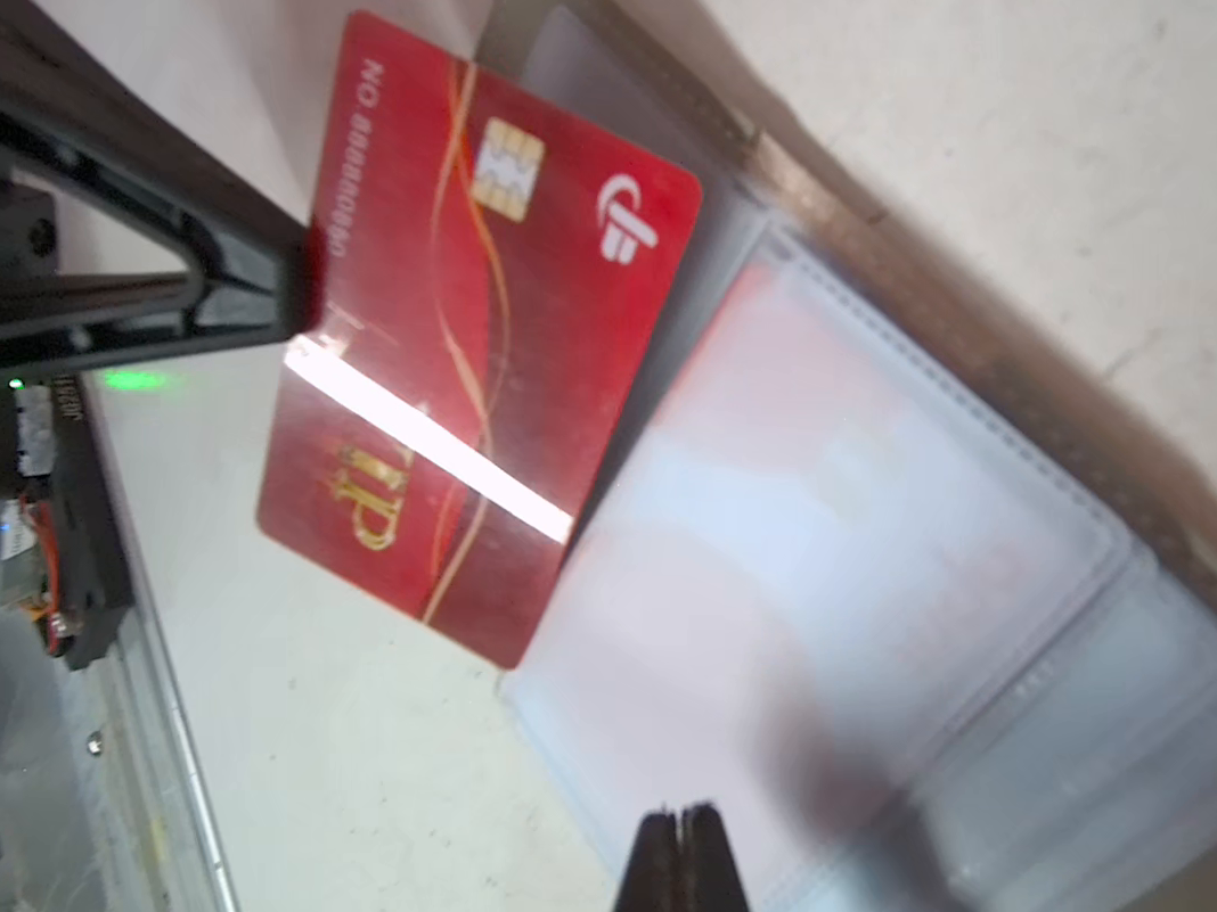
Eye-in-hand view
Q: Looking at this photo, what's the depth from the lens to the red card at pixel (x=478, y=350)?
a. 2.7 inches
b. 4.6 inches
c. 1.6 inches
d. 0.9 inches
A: b
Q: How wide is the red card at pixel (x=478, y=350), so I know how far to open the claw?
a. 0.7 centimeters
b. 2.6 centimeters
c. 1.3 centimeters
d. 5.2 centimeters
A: d
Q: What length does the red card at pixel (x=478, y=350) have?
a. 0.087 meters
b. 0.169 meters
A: a
